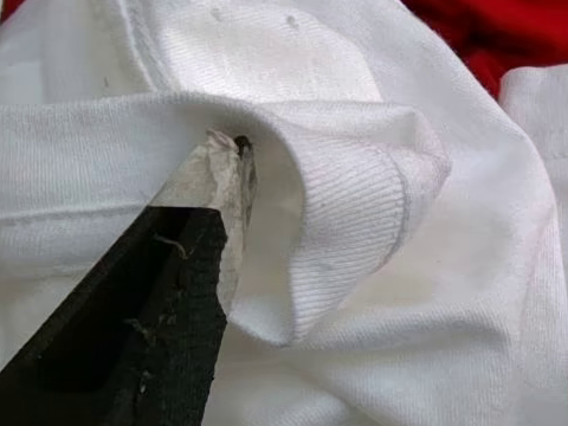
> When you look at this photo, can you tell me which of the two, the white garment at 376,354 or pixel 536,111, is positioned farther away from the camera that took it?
pixel 536,111
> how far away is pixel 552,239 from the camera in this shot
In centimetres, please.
~16 cm
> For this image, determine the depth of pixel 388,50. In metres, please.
~0.16 m
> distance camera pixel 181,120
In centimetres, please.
~12 cm
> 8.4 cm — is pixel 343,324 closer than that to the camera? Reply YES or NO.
NO
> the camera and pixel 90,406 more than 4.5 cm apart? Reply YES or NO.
YES
